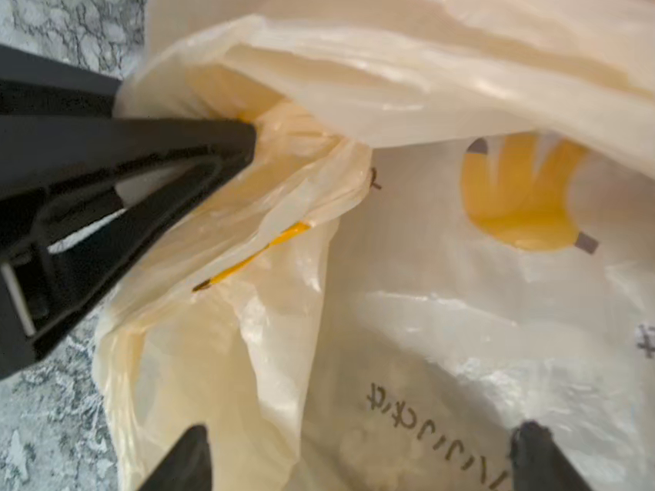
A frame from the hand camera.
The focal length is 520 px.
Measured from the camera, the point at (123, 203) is 14.3 centimeters away.
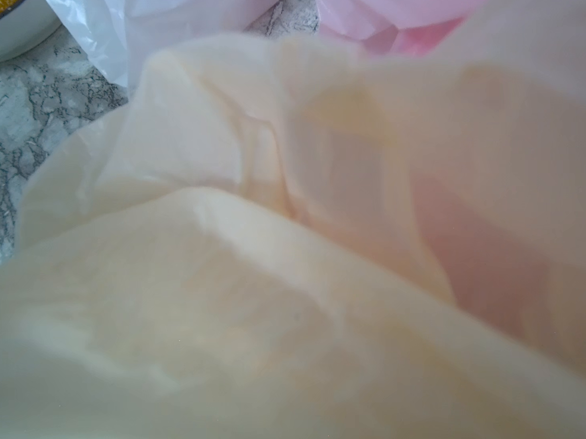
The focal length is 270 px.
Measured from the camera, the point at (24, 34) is 24.8 centimeters away.
